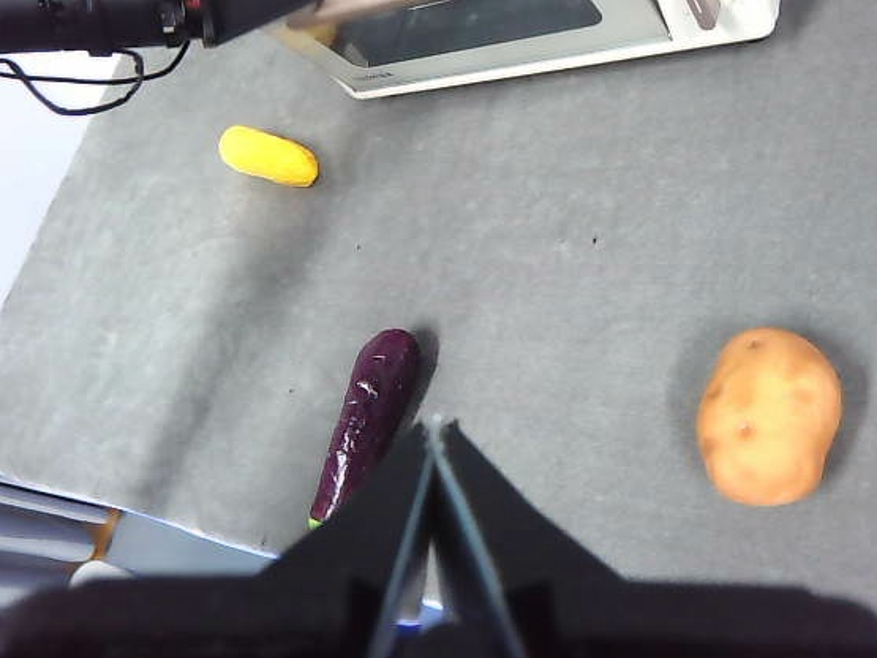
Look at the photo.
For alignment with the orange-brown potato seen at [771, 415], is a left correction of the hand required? No.
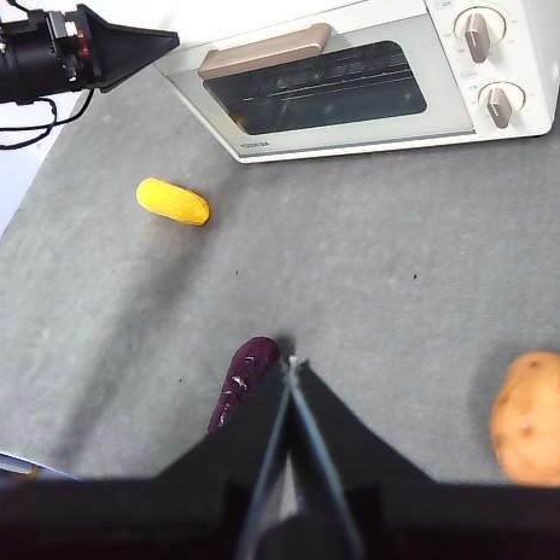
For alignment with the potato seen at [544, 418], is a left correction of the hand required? No.
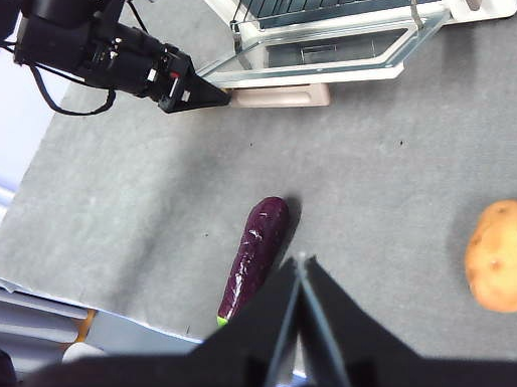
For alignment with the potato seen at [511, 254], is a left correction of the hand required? No.
